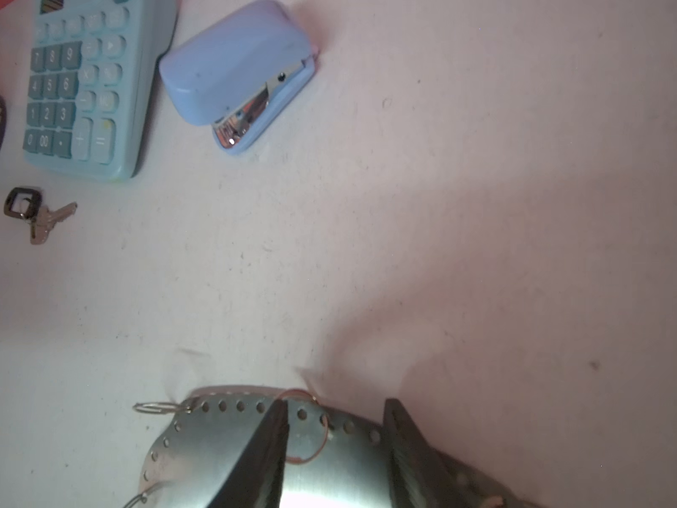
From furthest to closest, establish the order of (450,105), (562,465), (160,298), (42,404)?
1. (42,404)
2. (160,298)
3. (450,105)
4. (562,465)

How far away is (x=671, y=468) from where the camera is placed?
7.5 centimetres

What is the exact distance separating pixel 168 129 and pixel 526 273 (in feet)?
0.614

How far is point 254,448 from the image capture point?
7.2cm

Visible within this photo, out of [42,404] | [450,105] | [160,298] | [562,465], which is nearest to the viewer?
[562,465]

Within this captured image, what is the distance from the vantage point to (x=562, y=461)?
0.274ft

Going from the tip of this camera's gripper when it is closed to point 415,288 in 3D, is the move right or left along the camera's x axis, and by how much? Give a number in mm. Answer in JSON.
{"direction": "right", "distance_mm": 29}

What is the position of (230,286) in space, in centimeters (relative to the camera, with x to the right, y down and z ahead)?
(-5.1, 1.4, 13.2)

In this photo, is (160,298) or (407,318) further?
(160,298)

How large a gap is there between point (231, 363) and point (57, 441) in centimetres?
13.8

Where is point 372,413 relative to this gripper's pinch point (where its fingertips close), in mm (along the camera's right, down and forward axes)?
(13, 4, 9)

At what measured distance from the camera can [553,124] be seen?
0.305 ft

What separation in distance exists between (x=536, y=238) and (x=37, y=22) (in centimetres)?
31.3

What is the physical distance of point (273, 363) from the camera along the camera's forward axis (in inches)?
4.73

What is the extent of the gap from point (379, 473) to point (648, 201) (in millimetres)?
115

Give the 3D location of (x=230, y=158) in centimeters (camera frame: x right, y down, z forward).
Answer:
(-5.4, -4.4, 14.0)

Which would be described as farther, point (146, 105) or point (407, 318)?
point (146, 105)

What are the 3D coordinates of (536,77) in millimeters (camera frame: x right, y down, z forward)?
(66, -55, 96)

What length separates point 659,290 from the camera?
8.0 cm

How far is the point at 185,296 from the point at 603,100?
7.05 inches

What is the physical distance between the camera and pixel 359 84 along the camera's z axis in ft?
0.388

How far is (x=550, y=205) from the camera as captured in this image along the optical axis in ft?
0.299

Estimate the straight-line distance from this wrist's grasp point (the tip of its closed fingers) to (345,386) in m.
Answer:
0.014

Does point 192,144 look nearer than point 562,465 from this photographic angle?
No

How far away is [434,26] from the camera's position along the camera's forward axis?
0.361ft

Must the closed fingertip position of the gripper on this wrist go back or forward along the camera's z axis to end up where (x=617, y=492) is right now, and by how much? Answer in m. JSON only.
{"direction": "back", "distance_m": 0.017}
